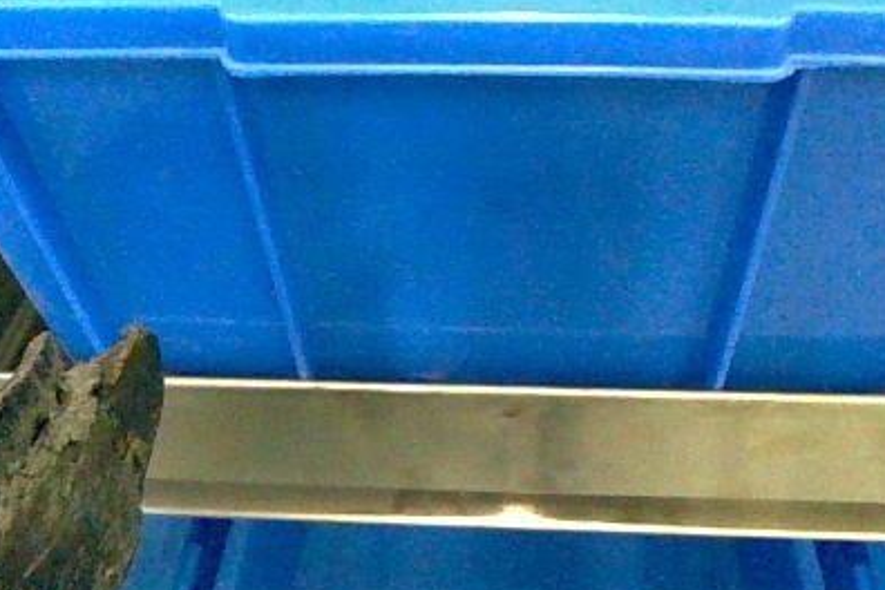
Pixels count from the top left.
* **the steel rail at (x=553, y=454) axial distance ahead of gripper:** 11.8cm
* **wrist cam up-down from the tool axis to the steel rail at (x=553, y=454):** down: 14.5cm
